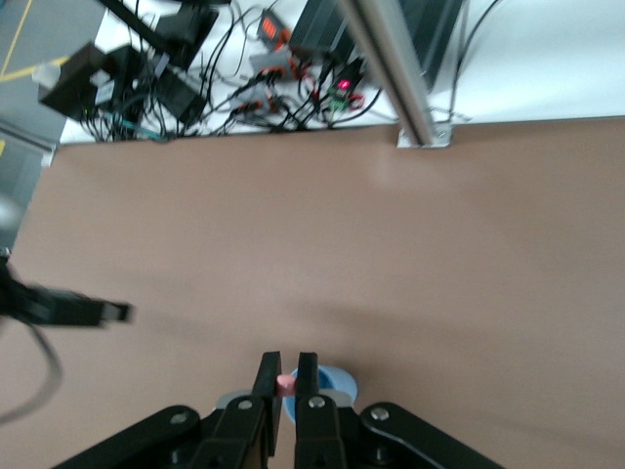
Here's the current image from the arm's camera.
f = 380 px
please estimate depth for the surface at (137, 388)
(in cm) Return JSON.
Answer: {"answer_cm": 74.7}
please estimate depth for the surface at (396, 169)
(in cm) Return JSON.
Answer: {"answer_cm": 61.4}
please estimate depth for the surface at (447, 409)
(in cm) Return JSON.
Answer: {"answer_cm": 49.2}
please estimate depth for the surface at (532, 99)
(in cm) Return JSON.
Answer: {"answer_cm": 54.6}
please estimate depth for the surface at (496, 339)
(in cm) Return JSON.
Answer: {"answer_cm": 48.8}
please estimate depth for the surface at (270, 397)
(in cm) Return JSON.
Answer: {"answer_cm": 12.7}
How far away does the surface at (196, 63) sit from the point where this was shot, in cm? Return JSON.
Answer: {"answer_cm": 93.8}
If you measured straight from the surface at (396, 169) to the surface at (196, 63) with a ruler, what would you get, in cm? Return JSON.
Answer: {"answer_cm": 62.6}
